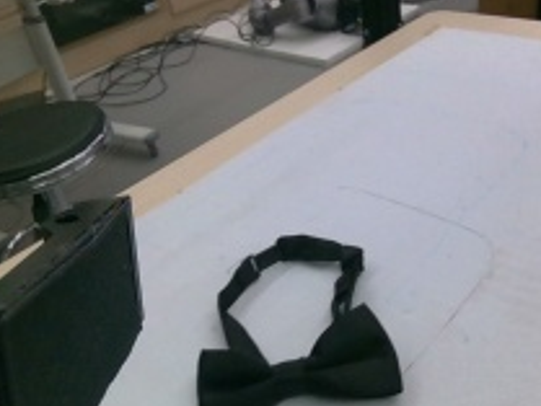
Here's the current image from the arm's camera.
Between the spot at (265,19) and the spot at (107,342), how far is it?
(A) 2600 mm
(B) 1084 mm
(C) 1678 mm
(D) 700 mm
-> (A) 2600 mm
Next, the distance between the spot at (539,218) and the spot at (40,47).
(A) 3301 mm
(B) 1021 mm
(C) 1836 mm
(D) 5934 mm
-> (C) 1836 mm
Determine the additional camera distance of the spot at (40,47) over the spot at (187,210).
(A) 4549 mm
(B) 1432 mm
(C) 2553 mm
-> (B) 1432 mm
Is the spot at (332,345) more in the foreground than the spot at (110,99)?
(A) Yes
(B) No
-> (A) Yes
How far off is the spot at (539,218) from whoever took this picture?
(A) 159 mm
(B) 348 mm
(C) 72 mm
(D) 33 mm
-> (B) 348 mm
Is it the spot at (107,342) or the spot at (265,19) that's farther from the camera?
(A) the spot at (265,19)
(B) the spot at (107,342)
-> (A) the spot at (265,19)
